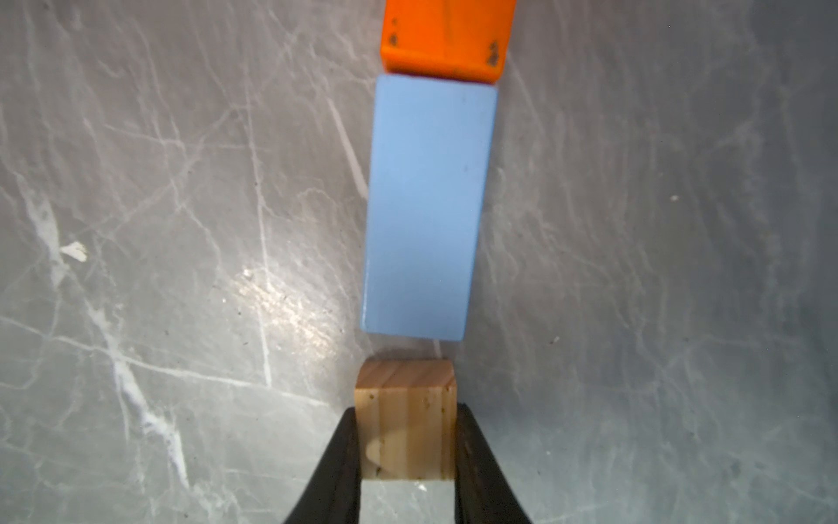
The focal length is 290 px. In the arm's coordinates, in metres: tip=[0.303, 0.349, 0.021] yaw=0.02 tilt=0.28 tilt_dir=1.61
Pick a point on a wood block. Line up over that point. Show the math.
Wood block: pixel (405, 390)
Going straight down, the gripper lands at: (412, 423)
Offset right in the picture ≈ -0.002 m
Offset up in the picture ≈ 0.016 m
Picture right, in the arm's axes = (cos(yaw), sin(yaw)) = (cos(0.02), sin(0.02)) = (1.000, 0.020)
Picture up, in the arm's axes = (-sin(yaw), cos(yaw)) = (-0.020, 1.000)
Move = offset right · picture right + offset up · picture up = -0.002 · (1.000, 0.020) + 0.016 · (-0.020, 1.000) = (-0.002, 0.016) m
Target = tip + move = (0.303, 0.349) + (-0.002, 0.016) = (0.301, 0.365) m
Distance to move = √((-0.002)² + 0.016²) = 0.016 m
Lined up before moving (within 0.02 m)? 0.016 < 0.02, so yes
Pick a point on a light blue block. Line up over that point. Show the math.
Light blue block: pixel (426, 204)
Going straight down, the gripper lands at: (412, 423)
Offset right in the picture ≈ 0.004 m
Offset up in the picture ≈ 0.066 m
Picture right, in the arm's axes = (cos(yaw), sin(yaw)) = (cos(0.02), sin(0.02)) = (1.000, 0.020)
Picture up, in the arm's axes = (-sin(yaw), cos(yaw)) = (-0.020, 1.000)
Move = offset right · picture right + offset up · picture up = 0.004 · (1.000, 0.020) + 0.066 · (-0.020, 1.000) = (0.003, 0.066) m
Target = tip + move = (0.303, 0.349) + (0.003, 0.066) = (0.306, 0.415) m
Distance to move = √(0.003² + 0.066²) = 0.066 m
Lined up before moving (within 0.02 m)? 0.066 ≥ 0.02, so no
